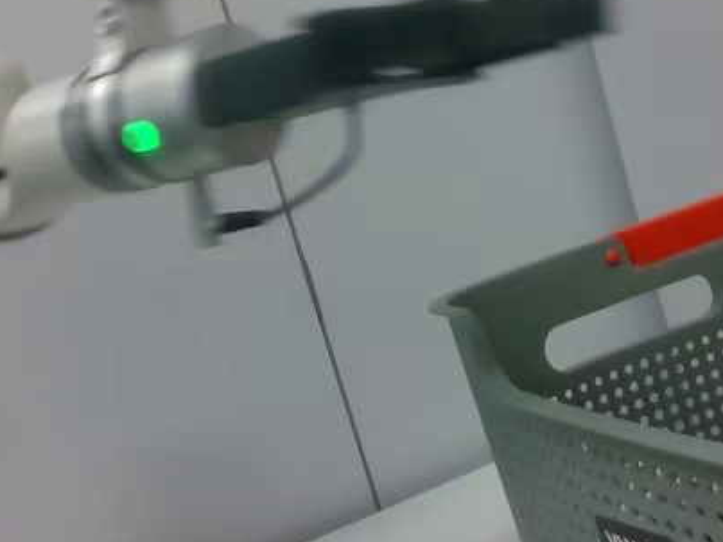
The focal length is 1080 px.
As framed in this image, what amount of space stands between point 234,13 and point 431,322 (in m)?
0.294

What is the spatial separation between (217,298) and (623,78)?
1.224 feet

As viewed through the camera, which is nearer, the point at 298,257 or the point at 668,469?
the point at 668,469

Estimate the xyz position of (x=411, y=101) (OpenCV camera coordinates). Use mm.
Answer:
(41, -138, 880)

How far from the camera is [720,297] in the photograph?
626mm

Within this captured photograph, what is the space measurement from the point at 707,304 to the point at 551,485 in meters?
0.490

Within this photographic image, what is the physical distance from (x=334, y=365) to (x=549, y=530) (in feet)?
1.302

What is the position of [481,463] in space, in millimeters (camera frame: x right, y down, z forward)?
(102, 164, 920)

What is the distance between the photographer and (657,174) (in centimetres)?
88.3

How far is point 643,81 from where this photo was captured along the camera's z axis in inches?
33.82

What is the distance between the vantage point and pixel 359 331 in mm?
882

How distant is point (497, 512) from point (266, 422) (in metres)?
0.196

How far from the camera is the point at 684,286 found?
0.933m

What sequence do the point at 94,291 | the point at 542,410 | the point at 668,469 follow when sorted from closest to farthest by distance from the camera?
the point at 668,469 < the point at 542,410 < the point at 94,291

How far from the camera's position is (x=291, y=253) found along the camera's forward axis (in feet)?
2.813

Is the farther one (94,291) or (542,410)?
(94,291)

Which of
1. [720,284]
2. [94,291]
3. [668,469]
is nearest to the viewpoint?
[668,469]

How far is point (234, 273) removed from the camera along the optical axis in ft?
2.768

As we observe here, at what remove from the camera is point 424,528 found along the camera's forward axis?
31.41 inches

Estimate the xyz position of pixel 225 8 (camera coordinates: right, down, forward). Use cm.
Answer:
(-10.3, -19.9, 82.6)

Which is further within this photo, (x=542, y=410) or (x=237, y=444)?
(x=237, y=444)

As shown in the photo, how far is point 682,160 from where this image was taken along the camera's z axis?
0.845m

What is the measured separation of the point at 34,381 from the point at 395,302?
0.939 ft
